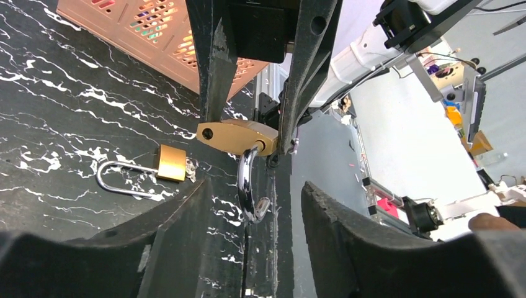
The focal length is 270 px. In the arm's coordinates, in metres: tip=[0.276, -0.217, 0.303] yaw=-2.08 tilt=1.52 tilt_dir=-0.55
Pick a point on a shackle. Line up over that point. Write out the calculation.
Shackle: at (247, 186)
Where the gripper would land: (100, 268)
Offset right in the image ≈ -0.010 m (measured in the arm's xy plane; from this camera angle, the point appears right of the landing spot)
Offset up in the image ≈ -0.008 m (measured in the arm's xy plane; from this camera angle, the point appears above the landing spot)
Image right, in the arm's axes = (cos(yaw), sin(yaw)) = (cos(-2.08), sin(-2.08)) = (-0.487, -0.873)
Image up, in the arm's axes = (-sin(yaw), cos(yaw)) = (0.873, -0.487)
Move = offset right × image right + offset up × image up = -0.010 × (-0.487, -0.873) + (-0.008) × (0.873, -0.487) = (-0.002, 0.013) m
Target = tip + move = (0.276, -0.217) + (-0.002, 0.013) = (0.274, -0.204) m
Distance to move = √((-0.002)² + 0.013²) = 0.013 m
Lined up to begin with (within 0.02 m)? 0.013 < 0.02, so yes
